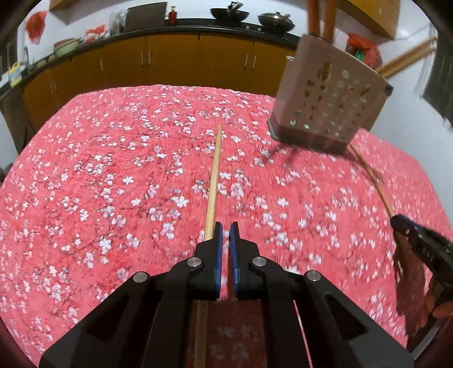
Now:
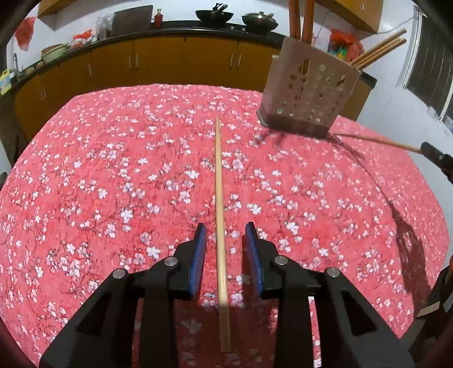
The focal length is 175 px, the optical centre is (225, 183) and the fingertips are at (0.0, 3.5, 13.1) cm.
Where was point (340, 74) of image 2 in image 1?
[364, 82]
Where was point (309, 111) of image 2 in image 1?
[327, 124]
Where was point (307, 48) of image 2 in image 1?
[328, 49]
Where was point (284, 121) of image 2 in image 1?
[297, 135]
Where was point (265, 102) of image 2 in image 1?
[277, 110]
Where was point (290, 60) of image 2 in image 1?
[308, 62]
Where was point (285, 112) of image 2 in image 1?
[299, 124]
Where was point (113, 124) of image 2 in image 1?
[106, 131]
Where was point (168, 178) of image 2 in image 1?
[152, 205]
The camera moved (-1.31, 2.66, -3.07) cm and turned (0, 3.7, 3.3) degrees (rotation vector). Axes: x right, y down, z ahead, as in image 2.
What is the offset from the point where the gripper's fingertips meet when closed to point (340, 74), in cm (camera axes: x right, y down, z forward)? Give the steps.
In image 1: (364, 82)
Lens distortion: too large to triangulate
Estimated depth: about 17.5 cm
Right of the camera: about 16.6 cm
Down from the camera: about -15.9 cm
From the fingertips = (right, down, depth) - fingertips = (16.6, -15.9, 17.5) - (0.0, 3.5, 13.1) = (16.6, -19.4, 4.4) cm
Would the fingertips close on that exact spot? no
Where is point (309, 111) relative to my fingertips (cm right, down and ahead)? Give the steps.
In image 1: (327, 124)
Lens distortion: too large to triangulate
Estimated depth: about 23.5 cm
Right of the camera: about 13.1 cm
Down from the camera: about -11.4 cm
From the fingertips = (right, down, depth) - fingertips = (13.1, -11.4, 23.5) - (0.0, 3.5, 13.1) = (13.1, -14.9, 10.4) cm
Would the fingertips close on that exact spot? no
